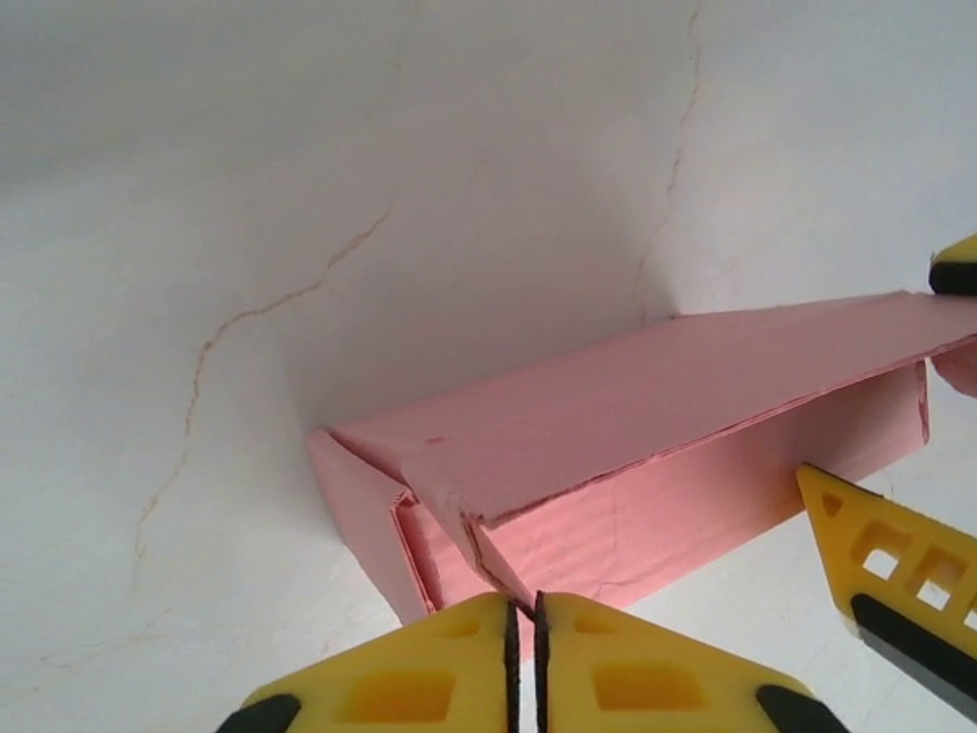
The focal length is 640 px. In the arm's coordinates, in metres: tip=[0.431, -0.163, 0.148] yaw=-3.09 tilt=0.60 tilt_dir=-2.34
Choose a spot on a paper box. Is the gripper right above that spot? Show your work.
Paper box: at (599, 470)
Where the gripper would land: (459, 567)
Error right in the image ~ 0.010 m
Error up in the image ~ 0.022 m
Image right, in the arm's axes = (cos(yaw), sin(yaw)) = (cos(-3.09), sin(-3.09)) = (-0.999, -0.052)
Image up, in the arm's axes = (-sin(yaw), cos(yaw)) = (0.052, -0.999)
Move = error right * image right + error up * image up = 0.010 * (-0.999, -0.052) + 0.022 * (0.052, -0.999) = (-0.009, -0.022) m
Target = tip + move = (0.431, -0.163) + (-0.009, -0.022) = (0.422, -0.185) m
Length of the move = sqrt((-0.009)**2 + (-0.022)**2) = 0.024 m
Lined up (within 0.02 m)? 0.024 >= 0.02, so no
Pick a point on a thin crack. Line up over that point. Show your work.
Thin crack: at (367, 233)
Where the gripper would land: (459, 567)
Error right in the image ~ 0.006 m (as if seen from straight overhead; perspective puts the point's pixel left of the landing spot)
Error up in the image ~ 0.079 m
Image right, in the arm's axes = (cos(yaw), sin(yaw)) = (cos(-3.09), sin(-3.09)) = (-0.999, -0.052)
Image up, in the arm's axes = (-sin(yaw), cos(yaw)) = (0.052, -0.999)
Move = error right * image right + error up * image up = 0.006 * (-0.999, -0.052) + 0.079 * (0.052, -0.999) = (-0.002, -0.079) m
Target = tip + move = (0.431, -0.163) + (-0.002, -0.079) = (0.429, -0.242) m
Length of the move = sqrt((-0.002)**2 + (-0.079)**2) = 0.079 m
Lined up already (within 0.02 m)? 0.079 >= 0.02, so no
